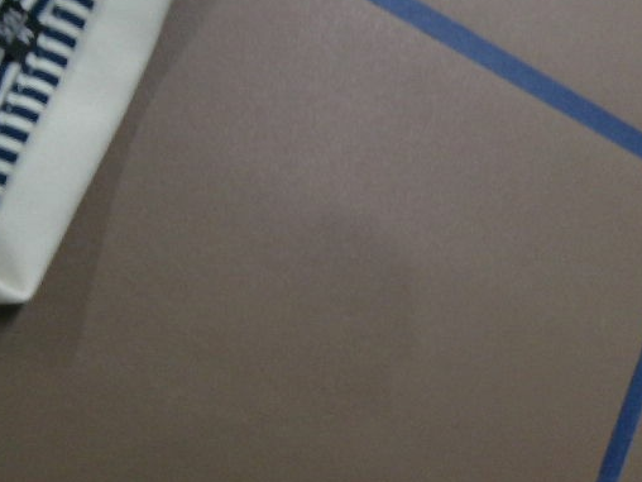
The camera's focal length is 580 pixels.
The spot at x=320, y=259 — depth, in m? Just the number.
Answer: 0.205
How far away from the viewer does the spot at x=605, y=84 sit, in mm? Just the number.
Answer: 243
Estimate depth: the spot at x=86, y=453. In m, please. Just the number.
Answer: 0.180
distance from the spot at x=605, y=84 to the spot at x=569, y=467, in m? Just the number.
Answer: 0.154
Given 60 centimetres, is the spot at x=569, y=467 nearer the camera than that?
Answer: Yes
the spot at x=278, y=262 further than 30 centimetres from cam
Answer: No
